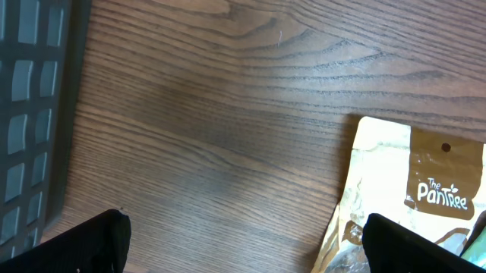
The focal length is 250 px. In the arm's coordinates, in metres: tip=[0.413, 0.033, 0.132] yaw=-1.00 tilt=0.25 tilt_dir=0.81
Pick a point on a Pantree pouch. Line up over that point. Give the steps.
Pantree pouch: pixel (415, 183)
Going straight down, the gripper lands at: (252, 141)
Error right in the image ≈ 0.131 m
Error up in the image ≈ -0.021 m
Image right, in the arm's axes = (cos(yaw), sin(yaw)) = (cos(-1.00), sin(-1.00)) = (0.540, -0.841)
Image up, in the arm's axes = (-sin(yaw), cos(yaw)) = (0.841, 0.540)
Move = error right × image right + error up × image up = 0.131 × (0.540, -0.841) + (-0.021) × (0.841, 0.540) = (0.053, -0.122) m
Goal = tip + move = (0.413, 0.033) + (0.053, -0.122) = (0.466, -0.089) m
Length of the move = √(0.053² + (-0.122)²) = 0.133 m
Lined up to begin with (within 0.02 m)? 0.133 ≥ 0.02, so no
